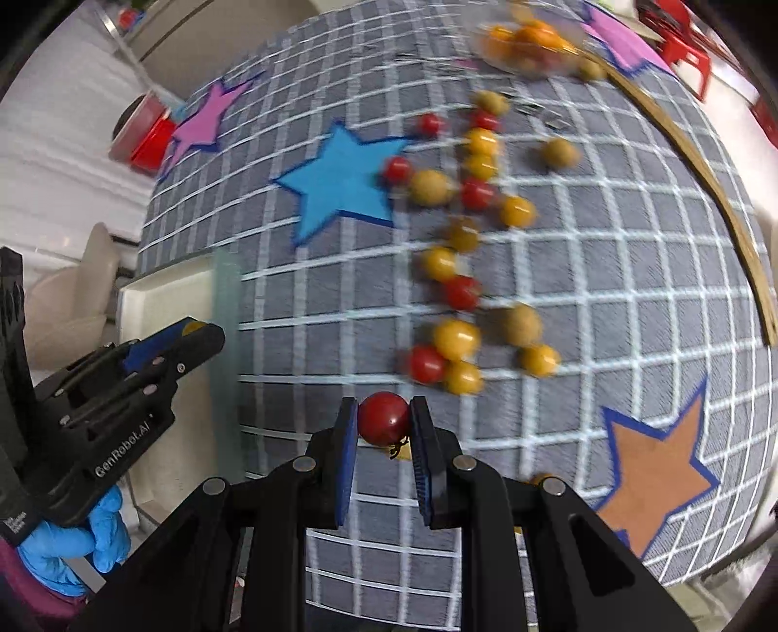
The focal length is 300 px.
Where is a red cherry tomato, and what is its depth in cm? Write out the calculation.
Pixel: (382, 415)
Opposite edges: (383, 391), (383, 447)
Size in pixels = 447 - 391 = 56 px
True size ≈ 2.2 cm
Distance = focal length × true size / size in pixels = 300 × 2.2 / 56 = 11.8 cm
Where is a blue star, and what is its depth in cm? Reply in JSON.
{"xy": [341, 181], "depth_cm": 21.5}
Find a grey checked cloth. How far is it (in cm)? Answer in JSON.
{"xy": [627, 266], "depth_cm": 14.4}
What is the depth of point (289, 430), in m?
0.206
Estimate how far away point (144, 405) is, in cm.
9.1
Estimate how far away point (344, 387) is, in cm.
19.6
